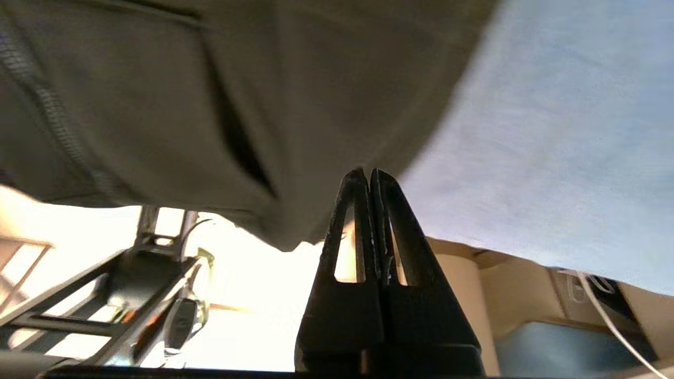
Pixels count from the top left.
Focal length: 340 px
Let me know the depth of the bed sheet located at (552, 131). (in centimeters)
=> Depth: 20.7 centimeters.
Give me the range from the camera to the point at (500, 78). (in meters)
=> Somewhere near 0.183 meters.
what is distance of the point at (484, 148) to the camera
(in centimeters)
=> Roughly 22.5 centimeters from the viewpoint.
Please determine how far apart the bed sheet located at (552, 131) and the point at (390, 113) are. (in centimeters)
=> Straight line: 10.6 centimeters.
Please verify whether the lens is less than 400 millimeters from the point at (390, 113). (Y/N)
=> Y.
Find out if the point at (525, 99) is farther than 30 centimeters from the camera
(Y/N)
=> N.
